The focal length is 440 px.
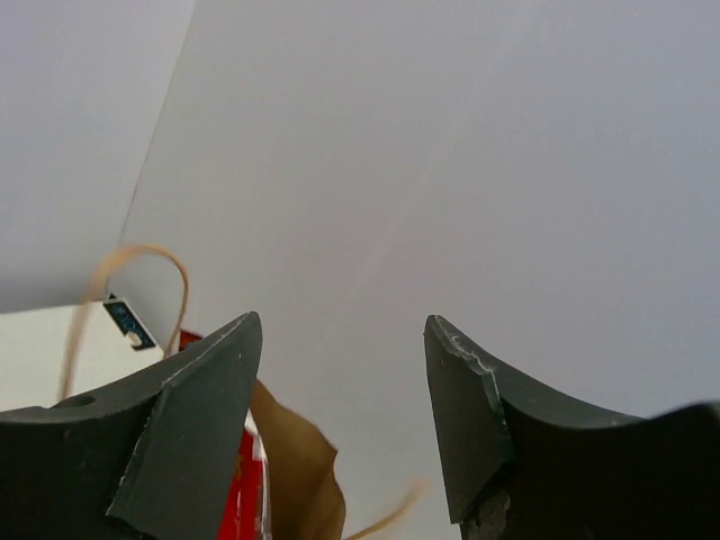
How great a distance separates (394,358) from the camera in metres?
0.452

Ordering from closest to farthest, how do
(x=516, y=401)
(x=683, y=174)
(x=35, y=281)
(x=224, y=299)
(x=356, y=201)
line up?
1. (x=516, y=401)
2. (x=683, y=174)
3. (x=356, y=201)
4. (x=224, y=299)
5. (x=35, y=281)

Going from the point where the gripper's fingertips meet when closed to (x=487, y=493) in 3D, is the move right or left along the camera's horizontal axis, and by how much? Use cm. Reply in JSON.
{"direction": "right", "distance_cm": 3.0}

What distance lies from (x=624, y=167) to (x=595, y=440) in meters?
0.335

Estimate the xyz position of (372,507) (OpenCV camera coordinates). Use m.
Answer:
(0.014, 0.257, 0.486)

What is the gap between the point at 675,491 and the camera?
0.131 ft

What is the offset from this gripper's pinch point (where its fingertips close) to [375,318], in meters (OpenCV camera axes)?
(0.022, 0.027, 0.310)

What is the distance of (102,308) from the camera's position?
0.677 m

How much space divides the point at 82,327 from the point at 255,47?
17.90 inches

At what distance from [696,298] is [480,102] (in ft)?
0.726

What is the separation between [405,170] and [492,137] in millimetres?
86

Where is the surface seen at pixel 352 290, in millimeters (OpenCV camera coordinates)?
(-8, 15, 472)

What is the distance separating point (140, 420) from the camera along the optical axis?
6.9cm

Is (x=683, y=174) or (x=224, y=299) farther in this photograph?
(x=224, y=299)

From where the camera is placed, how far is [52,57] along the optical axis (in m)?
0.481

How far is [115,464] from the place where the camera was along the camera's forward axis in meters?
0.062

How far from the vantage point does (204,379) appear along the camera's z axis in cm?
9.7

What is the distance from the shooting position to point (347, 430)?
19.58 inches

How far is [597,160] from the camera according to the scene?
0.329 m

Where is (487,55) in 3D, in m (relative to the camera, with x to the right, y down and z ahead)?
(0.106, -0.184, 0.364)

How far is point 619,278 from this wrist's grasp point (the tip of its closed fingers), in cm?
27.3

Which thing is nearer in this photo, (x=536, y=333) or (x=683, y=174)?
(x=683, y=174)

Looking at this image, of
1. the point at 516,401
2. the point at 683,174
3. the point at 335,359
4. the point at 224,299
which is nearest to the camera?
the point at 516,401

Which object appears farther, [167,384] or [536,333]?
[536,333]

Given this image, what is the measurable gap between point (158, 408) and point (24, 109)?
1.911 feet

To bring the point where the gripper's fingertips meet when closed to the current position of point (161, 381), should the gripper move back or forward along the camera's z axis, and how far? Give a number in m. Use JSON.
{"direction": "back", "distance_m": 0.062}

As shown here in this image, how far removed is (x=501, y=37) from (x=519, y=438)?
37.3cm
